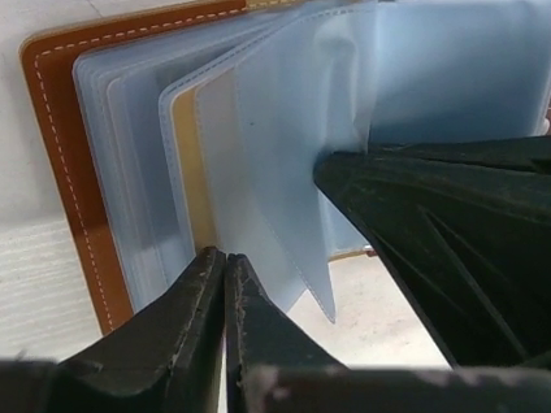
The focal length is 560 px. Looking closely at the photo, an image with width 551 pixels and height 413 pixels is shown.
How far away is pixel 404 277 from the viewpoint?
171mm

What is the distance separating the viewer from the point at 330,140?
175mm

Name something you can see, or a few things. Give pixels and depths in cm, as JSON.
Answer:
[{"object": "tan panel", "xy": [185, 173], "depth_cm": 13.7}]

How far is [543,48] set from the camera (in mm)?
159

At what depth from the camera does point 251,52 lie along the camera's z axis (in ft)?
0.469

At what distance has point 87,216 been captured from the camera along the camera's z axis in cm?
15.9

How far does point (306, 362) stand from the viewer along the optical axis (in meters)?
0.077

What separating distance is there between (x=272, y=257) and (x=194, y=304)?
0.079 meters

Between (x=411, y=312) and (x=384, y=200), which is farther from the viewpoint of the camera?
(x=411, y=312)

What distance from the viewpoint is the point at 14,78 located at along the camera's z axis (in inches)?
5.21

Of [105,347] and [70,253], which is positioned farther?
[70,253]

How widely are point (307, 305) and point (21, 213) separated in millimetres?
120

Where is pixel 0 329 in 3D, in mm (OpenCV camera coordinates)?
(-86, 39, 172)

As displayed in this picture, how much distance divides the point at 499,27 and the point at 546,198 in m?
0.056

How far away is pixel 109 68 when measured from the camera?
128 mm

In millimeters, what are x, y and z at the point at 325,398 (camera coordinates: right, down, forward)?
(3, 11, 32)

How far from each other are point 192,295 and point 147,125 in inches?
1.99

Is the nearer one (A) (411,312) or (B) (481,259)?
(B) (481,259)
